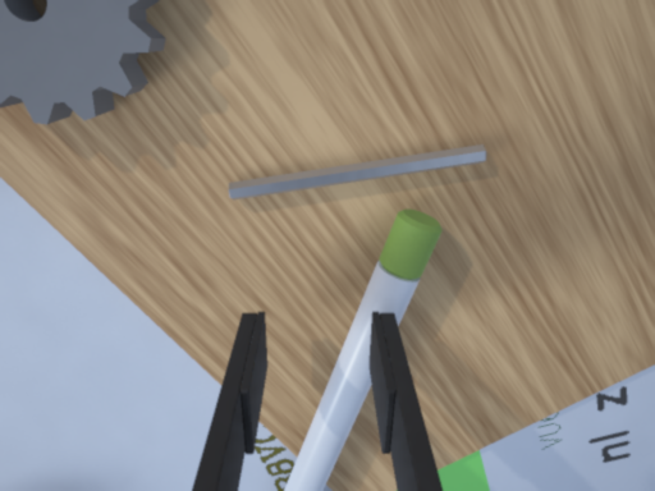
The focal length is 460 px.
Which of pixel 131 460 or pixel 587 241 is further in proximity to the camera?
pixel 131 460

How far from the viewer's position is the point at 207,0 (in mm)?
89

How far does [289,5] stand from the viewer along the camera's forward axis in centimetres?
8.9

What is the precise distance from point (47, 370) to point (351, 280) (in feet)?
0.294

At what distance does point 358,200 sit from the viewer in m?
0.107

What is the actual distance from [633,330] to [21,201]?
0.161m

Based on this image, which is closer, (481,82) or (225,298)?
(481,82)

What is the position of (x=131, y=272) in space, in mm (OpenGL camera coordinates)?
(-49, -7, -113)

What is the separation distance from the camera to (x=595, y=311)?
0.122 m

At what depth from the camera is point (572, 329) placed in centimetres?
12.4

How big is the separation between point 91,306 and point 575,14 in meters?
0.131

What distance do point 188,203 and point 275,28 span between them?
0.043m

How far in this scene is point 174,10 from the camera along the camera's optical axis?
8.9cm

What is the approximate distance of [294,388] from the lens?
0.427 ft

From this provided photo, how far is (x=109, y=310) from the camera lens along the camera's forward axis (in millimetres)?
121

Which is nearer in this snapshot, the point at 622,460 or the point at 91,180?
the point at 91,180

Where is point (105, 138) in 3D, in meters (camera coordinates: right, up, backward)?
(-0.048, 0.023, -0.099)
